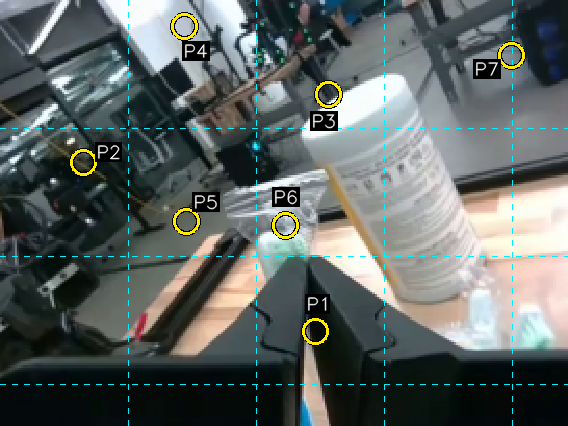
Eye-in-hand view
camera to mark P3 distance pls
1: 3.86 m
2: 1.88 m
1: 3.86 m
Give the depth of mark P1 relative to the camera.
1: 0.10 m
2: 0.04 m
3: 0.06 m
1: 0.10 m
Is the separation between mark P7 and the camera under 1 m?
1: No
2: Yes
1: No
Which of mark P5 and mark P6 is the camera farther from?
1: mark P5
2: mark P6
1: mark P5
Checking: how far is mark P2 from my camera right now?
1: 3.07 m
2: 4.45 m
2: 4.45 m
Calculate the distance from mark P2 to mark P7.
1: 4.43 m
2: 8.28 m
1: 4.43 m
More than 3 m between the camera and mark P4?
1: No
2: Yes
2: Yes
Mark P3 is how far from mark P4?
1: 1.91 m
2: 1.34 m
1: 1.91 m
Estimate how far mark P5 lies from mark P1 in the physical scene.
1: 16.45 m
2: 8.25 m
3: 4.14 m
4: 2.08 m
3: 4.14 m
